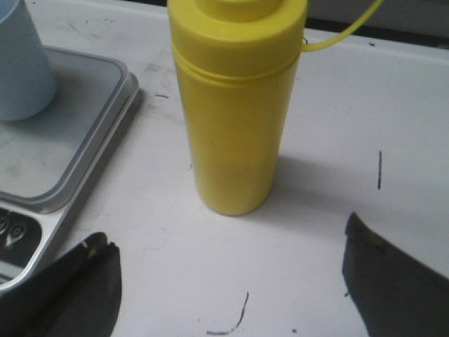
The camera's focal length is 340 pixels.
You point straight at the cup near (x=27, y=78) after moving 144 mm to the left and 38 mm up.
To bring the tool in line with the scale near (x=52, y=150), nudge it left.
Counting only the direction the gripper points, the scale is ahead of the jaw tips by 150 mm.
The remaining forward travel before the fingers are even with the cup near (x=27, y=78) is 155 mm.
